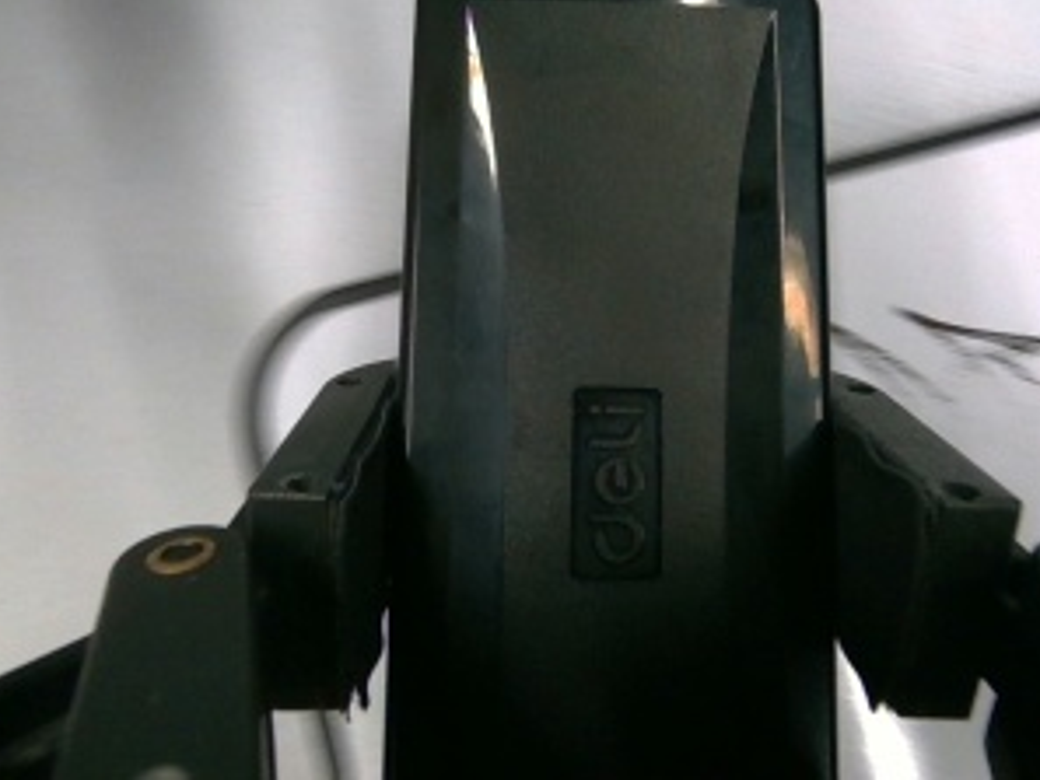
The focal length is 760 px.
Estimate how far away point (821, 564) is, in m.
0.076
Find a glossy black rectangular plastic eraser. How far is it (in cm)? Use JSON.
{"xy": [614, 606], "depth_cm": 7.5}
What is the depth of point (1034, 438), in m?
0.117
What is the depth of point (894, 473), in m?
0.068
